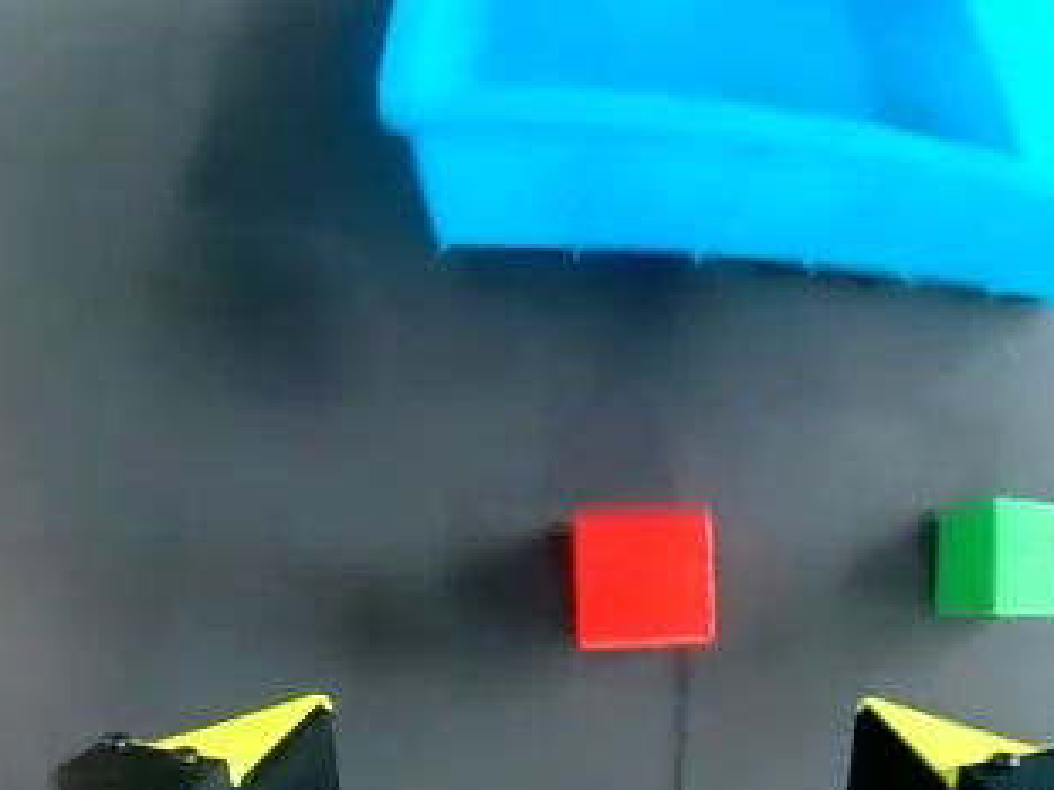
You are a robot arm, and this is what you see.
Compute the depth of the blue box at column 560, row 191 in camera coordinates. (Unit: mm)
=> Roughly 162 millimeters.
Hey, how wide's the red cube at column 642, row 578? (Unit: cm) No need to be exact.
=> Roughly 3 centimeters.
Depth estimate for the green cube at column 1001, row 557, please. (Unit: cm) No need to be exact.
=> Roughly 16 centimeters.
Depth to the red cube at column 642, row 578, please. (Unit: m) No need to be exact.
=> Roughly 0.15 meters.
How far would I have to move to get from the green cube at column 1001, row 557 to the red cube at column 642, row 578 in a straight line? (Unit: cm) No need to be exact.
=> Roughly 9 centimeters.
